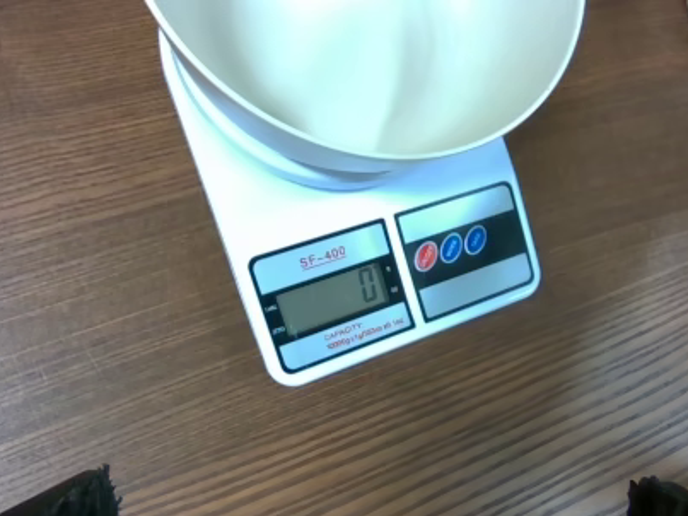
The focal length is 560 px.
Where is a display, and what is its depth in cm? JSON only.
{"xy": [342, 296], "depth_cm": 25.9}
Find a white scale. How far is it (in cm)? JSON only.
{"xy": [369, 265], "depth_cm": 26.3}
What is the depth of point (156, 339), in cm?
25.0
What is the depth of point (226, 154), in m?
0.244
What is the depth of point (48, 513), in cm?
7.7
